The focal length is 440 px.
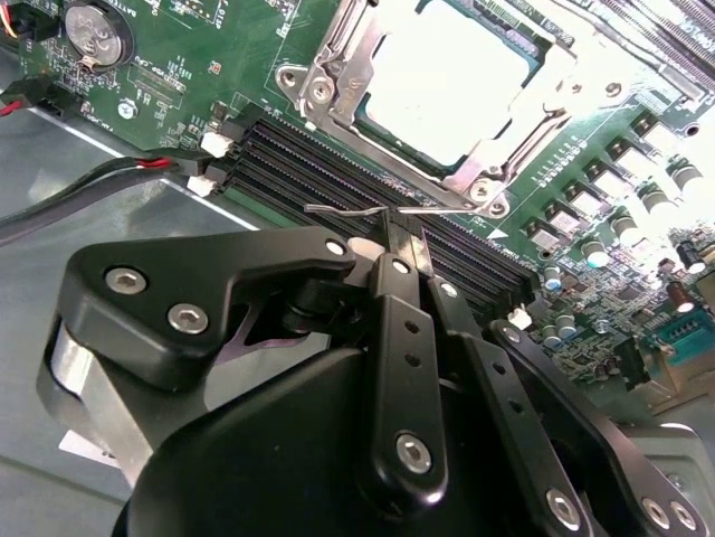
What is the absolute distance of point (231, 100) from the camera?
0.167 m

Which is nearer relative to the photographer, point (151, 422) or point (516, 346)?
point (151, 422)

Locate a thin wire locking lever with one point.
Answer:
(345, 209)

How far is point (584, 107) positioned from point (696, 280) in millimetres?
95

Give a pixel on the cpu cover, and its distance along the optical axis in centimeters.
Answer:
(336,66), 14.7 centimeters

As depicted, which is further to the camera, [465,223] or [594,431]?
[465,223]

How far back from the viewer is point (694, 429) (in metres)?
0.182

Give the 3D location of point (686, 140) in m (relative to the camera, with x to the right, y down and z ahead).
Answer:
(0.112, -0.043, 0.149)

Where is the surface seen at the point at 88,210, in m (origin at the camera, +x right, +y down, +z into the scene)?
(-0.098, -0.020, 0.160)

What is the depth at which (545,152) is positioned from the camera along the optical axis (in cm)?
15.9

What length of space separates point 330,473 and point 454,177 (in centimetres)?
12.5

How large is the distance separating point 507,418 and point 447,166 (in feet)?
0.345

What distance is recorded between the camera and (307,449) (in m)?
0.065

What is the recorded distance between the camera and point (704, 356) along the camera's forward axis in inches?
7.53

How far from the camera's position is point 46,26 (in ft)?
0.506

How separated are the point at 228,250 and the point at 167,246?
0.042 ft

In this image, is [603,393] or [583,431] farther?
[603,393]

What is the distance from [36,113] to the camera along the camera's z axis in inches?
6.85

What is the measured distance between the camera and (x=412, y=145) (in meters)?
0.158
